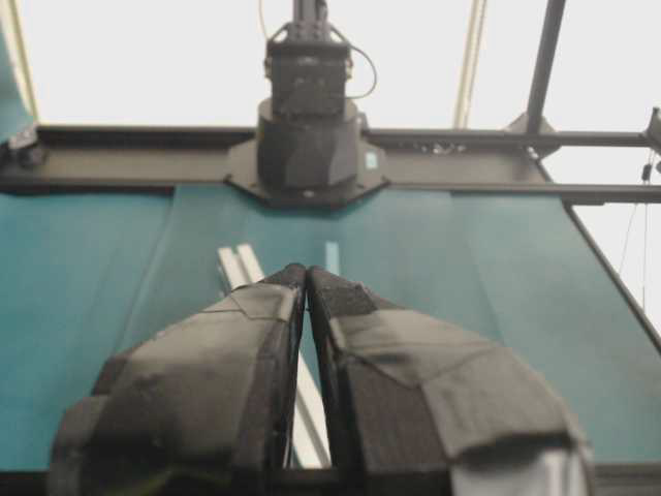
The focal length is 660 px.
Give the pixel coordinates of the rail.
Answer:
(234, 266)

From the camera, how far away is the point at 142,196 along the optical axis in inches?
31.85

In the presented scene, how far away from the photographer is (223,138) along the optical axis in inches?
35.89

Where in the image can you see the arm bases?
[308, 134]

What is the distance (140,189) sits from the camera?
805 mm

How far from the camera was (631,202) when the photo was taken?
2.716 ft
